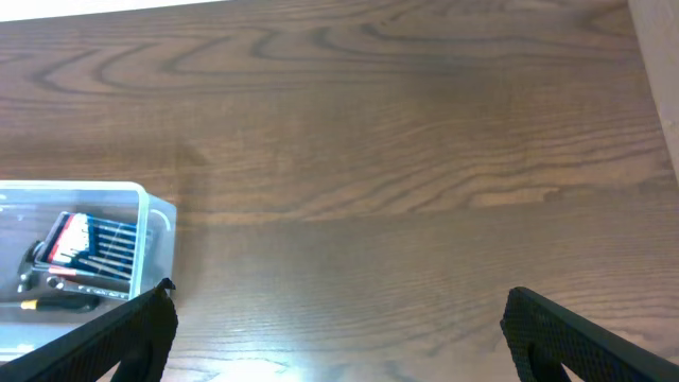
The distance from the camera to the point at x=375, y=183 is 467 mm.
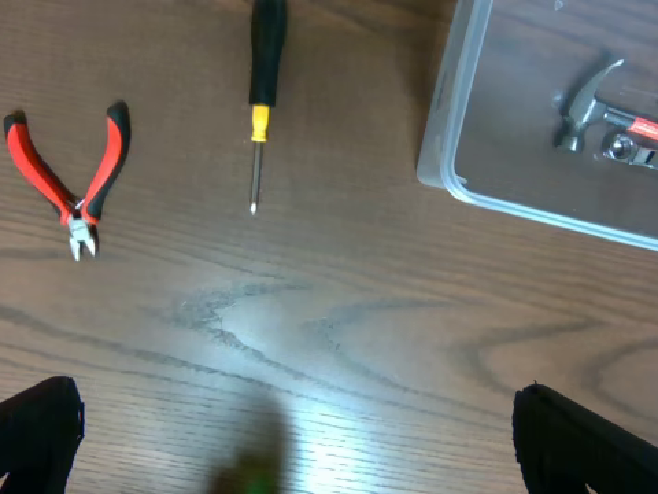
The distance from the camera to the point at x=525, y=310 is 341 mm.
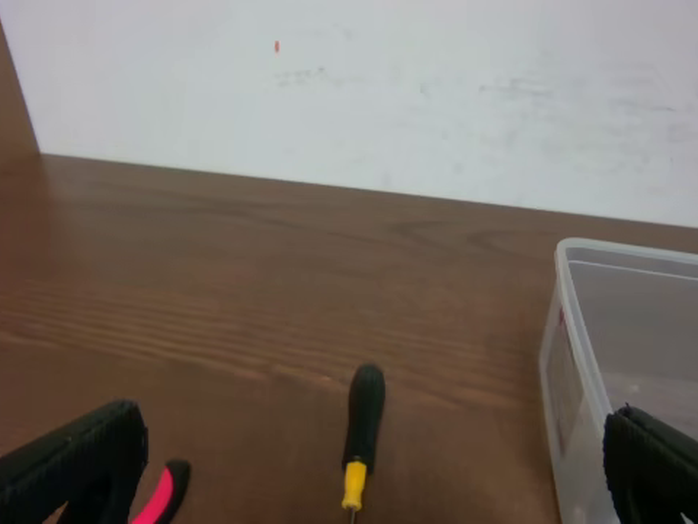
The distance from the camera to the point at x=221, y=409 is 311 mm.
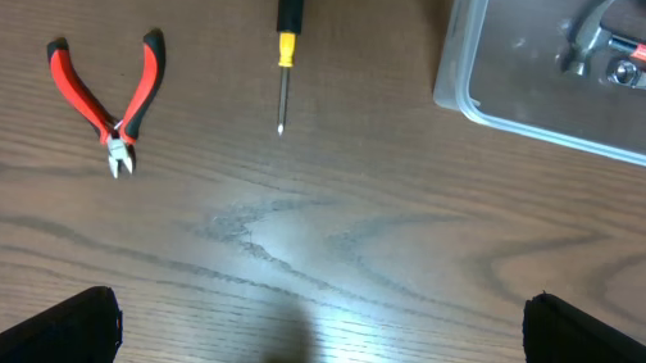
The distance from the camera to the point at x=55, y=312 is 79 mm.
